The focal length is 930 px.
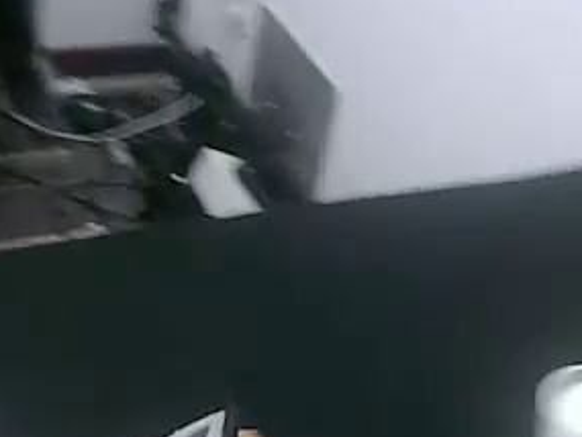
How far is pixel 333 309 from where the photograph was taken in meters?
0.576

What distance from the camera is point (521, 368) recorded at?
1.853 ft

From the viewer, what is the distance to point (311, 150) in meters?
1.441

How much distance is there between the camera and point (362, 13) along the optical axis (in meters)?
1.238

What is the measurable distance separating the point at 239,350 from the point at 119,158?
1.261m

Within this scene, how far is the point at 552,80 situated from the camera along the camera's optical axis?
94.1cm

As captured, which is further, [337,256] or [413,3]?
[413,3]

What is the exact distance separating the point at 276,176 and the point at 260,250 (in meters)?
0.975

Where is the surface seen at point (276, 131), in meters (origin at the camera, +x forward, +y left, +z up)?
(1.545, 0.023, 0.143)

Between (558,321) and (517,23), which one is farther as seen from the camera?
(517,23)

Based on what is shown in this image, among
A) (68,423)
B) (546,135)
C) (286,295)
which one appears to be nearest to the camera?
(68,423)

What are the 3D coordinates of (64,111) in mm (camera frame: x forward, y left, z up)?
(1842, 440, 208)

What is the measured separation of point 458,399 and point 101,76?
1.535 m

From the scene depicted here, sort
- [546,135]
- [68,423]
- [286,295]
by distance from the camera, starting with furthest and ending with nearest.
[546,135] → [286,295] → [68,423]

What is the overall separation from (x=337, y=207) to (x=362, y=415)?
7.07 inches

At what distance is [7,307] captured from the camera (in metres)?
0.529

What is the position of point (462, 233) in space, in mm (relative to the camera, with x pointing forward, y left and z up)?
(652, -121, -11)

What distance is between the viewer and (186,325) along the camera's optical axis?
54.4 cm

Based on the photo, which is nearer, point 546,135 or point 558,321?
point 558,321

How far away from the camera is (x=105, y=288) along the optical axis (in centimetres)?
55.6

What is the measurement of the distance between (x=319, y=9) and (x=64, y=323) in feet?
2.958

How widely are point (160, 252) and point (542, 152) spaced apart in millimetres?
525

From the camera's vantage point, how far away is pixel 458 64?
107.4cm
